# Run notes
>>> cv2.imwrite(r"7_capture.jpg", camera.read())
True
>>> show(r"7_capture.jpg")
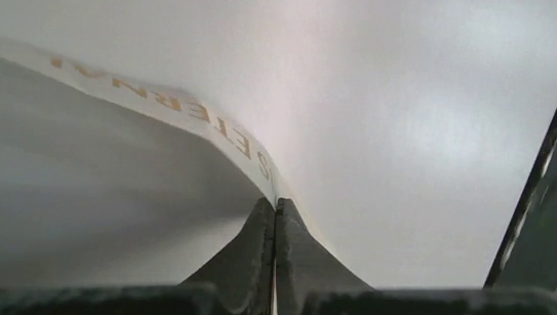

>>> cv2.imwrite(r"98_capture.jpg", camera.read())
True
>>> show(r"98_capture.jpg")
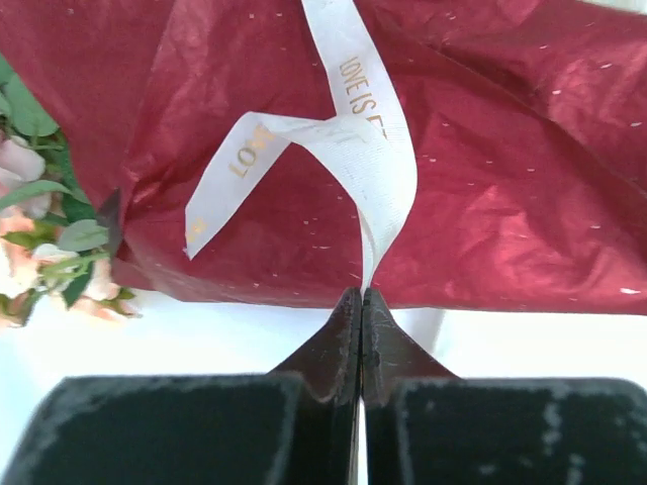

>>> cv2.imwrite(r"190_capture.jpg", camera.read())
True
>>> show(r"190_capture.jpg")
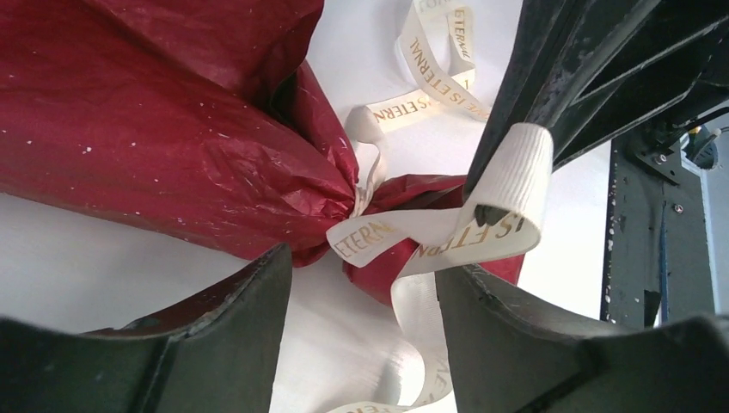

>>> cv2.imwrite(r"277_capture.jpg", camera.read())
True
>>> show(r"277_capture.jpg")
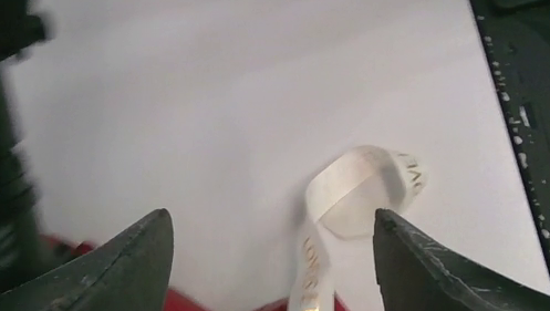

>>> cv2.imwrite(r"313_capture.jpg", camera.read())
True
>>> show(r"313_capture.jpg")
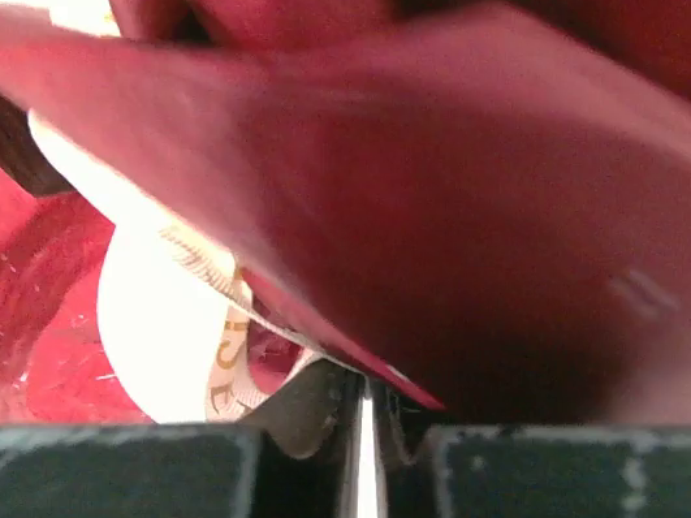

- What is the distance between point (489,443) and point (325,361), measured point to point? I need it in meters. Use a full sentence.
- Measured point to point, point (489,443) and point (325,361) are 0.076 metres apart.
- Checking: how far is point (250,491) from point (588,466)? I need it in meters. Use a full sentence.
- In the real scene, point (250,491) and point (588,466) are separated by 0.020 metres, point to point.
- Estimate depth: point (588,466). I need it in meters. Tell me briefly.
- The distance between the lens and point (588,466) is 0.032 metres.
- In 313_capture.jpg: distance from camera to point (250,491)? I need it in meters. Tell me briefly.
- Point (250,491) is at a depth of 0.032 metres.
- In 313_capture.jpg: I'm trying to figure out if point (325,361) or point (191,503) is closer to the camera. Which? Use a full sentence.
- Comparing how far point (325,361) and point (191,503) are from the camera, the nearer is point (191,503).
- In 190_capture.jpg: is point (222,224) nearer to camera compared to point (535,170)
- nope
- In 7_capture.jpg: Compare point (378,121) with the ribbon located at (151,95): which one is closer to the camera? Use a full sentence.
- Of point (378,121) and the ribbon located at (151,95), the lower depth value goes to the ribbon located at (151,95).
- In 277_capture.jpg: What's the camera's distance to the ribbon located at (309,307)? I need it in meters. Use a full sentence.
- The camera sees the ribbon located at (309,307) at a depth of 0.258 metres.
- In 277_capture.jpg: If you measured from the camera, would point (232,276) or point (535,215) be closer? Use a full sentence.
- Between point (232,276) and point (535,215), the lens is nearest to point (535,215).
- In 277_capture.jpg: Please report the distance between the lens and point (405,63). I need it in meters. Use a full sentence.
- From where the picture was taken, point (405,63) is about 0.375 metres away.
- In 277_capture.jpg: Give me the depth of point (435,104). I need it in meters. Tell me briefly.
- From the lens, point (435,104) is about 0.360 metres away.
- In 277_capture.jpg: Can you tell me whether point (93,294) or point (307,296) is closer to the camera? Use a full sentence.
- Between point (93,294) and point (307,296), the one more in the foreground is point (93,294).
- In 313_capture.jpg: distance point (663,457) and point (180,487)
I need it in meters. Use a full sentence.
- The segment joining point (663,457) and point (180,487) has a length of 0.028 metres.
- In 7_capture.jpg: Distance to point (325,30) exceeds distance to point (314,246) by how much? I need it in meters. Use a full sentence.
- The camera's distance to point (325,30) is greater than its distance to point (314,246) by 0.042 metres.
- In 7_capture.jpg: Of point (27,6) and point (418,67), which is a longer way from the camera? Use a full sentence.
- Comparing point (27,6) with point (418,67), the object at greater depth is point (418,67).
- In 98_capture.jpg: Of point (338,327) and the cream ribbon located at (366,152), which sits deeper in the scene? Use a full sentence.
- Checking point (338,327) against the cream ribbon located at (366,152), the farther from the camera turns out to be the cream ribbon located at (366,152).
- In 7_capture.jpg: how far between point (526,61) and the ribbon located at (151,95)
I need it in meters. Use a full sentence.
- The actual distance between point (526,61) and the ribbon located at (151,95) is close to 0.154 metres.
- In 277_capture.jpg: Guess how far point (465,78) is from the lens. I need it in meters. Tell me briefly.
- The camera sees point (465,78) at a depth of 0.359 metres.
